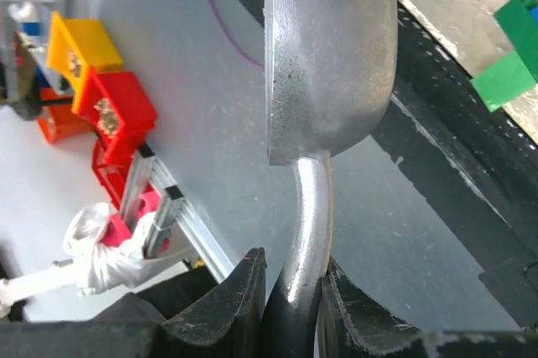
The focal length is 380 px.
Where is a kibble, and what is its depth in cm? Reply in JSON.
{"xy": [108, 125], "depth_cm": 71.4}
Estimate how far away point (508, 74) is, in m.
0.293
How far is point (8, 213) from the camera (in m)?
2.155
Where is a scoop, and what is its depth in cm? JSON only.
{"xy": [330, 36], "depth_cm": 10.1}
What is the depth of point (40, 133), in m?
2.454
